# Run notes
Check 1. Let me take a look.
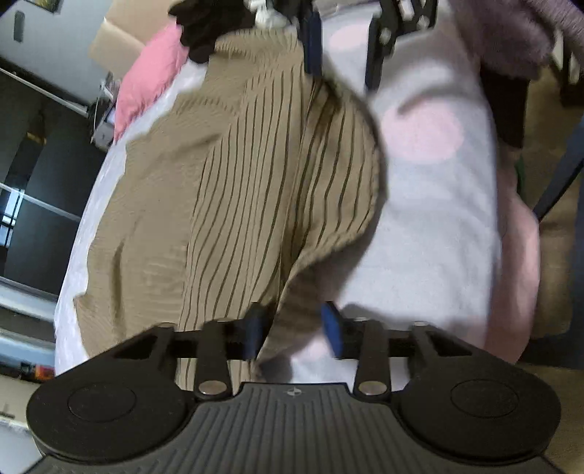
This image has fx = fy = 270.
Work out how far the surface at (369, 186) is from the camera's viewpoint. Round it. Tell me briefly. I'd estimate 18 cm.
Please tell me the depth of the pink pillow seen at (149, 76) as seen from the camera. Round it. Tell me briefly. Depth: 76 cm.
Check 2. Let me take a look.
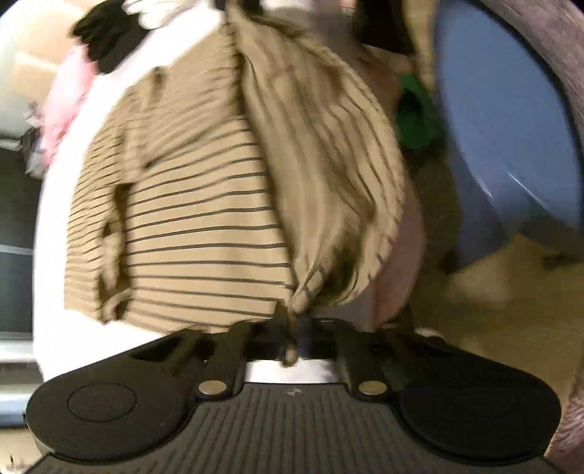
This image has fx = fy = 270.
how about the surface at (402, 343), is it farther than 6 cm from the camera yes
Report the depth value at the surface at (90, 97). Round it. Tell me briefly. 59 cm, roughly.
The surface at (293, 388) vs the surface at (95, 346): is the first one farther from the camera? no
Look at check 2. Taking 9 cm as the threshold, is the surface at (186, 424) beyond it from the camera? no
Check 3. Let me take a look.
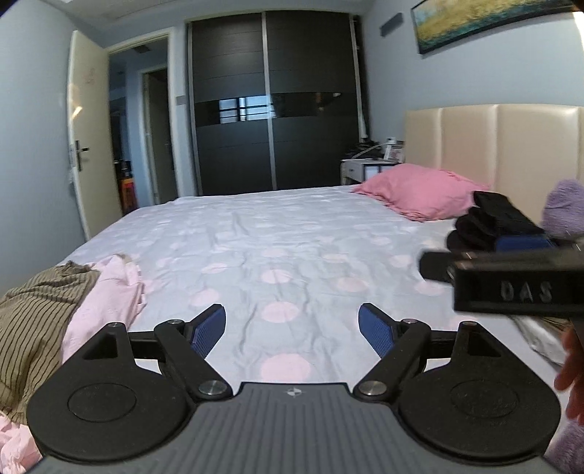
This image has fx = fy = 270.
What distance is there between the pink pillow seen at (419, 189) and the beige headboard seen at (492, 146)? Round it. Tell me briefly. Straight line: 46 cm.
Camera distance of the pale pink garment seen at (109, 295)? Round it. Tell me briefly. The pale pink garment seen at (109, 295) sits about 44 cm away.
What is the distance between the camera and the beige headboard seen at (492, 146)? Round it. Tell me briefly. The depth is 98 cm.
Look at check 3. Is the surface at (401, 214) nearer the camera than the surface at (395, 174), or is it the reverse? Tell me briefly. I'd say the surface at (401, 214).
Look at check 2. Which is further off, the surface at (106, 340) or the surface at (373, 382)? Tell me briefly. I think the surface at (106, 340).
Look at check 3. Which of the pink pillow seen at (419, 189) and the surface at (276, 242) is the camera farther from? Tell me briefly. That would be the pink pillow seen at (419, 189).
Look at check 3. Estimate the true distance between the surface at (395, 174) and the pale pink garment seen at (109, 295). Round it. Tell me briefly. Roughly 133 cm in a straight line.
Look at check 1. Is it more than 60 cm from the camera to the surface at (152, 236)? no
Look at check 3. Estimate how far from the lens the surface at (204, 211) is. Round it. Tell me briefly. Close to 130 cm.
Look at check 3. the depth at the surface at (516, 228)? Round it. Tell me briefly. Somewhere near 47 cm.
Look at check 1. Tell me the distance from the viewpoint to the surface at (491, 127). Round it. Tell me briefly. 15 cm or so.
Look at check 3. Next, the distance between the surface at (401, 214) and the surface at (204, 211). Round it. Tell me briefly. I get 92 cm.
